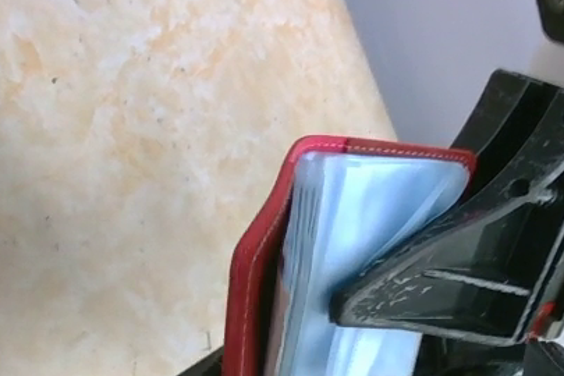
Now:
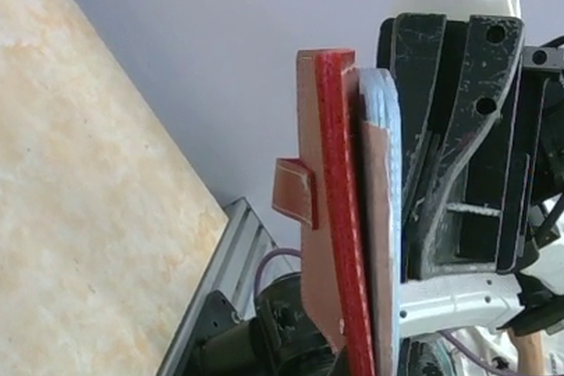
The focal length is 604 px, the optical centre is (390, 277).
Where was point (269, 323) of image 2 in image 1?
hidden
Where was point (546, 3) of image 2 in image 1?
out of view
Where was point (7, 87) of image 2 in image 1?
[271, 61]
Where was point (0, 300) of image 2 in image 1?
[226, 245]
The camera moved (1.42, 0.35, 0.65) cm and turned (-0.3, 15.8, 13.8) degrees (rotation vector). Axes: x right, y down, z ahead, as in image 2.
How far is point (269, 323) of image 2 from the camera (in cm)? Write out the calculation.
In image 1: hidden, so can't triangulate
Depth by eye ≈ 50.1 cm
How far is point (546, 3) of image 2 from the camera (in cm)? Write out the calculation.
In image 1: out of view, so can't triangulate
Depth by eye ≈ 67.7 cm
